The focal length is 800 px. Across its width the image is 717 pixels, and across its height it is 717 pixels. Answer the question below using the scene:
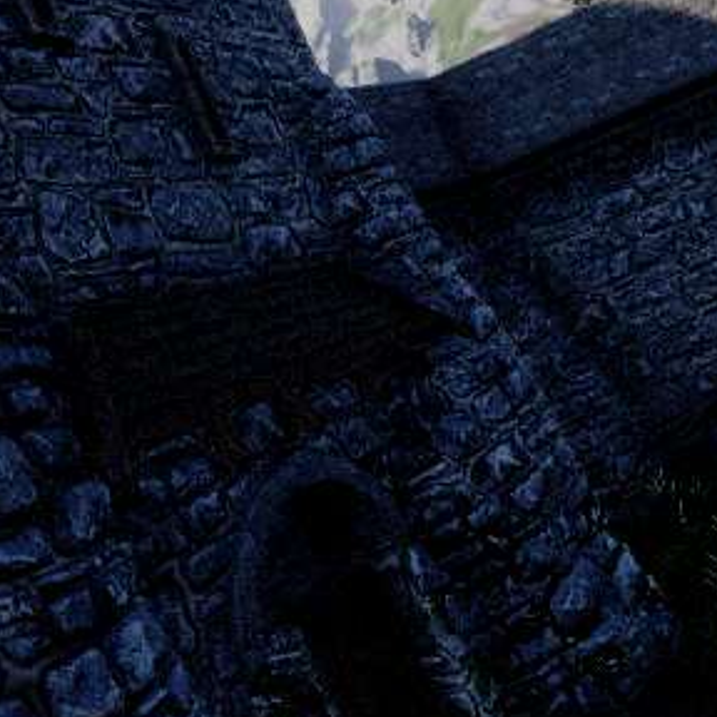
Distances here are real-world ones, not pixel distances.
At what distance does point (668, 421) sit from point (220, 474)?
1335cm

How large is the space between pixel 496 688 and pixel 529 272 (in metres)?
10.3

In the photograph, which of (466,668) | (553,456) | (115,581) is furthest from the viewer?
(553,456)

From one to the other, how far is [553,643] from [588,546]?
5.47 feet

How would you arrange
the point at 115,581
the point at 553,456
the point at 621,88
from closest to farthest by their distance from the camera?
the point at 115,581
the point at 553,456
the point at 621,88

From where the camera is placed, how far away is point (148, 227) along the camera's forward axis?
8.35 m

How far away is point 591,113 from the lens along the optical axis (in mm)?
18054

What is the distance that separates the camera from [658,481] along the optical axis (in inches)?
677

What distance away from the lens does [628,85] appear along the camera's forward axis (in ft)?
59.1

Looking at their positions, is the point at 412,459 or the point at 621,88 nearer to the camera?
the point at 412,459

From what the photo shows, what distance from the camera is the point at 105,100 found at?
333 inches

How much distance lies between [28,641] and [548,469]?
8201mm

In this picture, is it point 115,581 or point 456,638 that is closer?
point 115,581

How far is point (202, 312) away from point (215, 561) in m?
2.44

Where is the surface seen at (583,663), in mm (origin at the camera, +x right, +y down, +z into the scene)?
(2758, 3786, 10769)

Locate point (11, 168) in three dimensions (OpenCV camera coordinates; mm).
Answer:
(-3307, -1815, 7119)

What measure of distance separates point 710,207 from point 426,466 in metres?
11.4

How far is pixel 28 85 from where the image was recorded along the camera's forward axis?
761cm

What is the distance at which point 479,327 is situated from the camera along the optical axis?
1185 cm

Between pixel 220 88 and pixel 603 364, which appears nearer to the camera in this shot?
pixel 220 88

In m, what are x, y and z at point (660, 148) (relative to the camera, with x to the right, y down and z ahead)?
(6.71, -4.82, 18.50)

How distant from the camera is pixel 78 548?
5.65 metres

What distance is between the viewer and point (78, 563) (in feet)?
18.3
